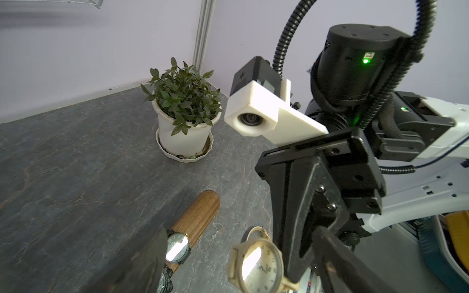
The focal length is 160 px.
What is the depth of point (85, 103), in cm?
47.2
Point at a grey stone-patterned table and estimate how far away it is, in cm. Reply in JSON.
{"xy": [76, 165], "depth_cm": 36.9}
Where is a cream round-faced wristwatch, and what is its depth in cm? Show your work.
Pixel: (258, 265)
Edges: (230, 282), (281, 255)
Size in the image = √((281 − 230)² + (282 − 255)²) = 58 px
True size ≈ 3.2 cm
Distance from the camera = focal length × true size ÷ size in the image = 160 × 3.2 ÷ 58 = 8.8 cm
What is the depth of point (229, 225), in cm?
40.6
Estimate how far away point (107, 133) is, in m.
0.439
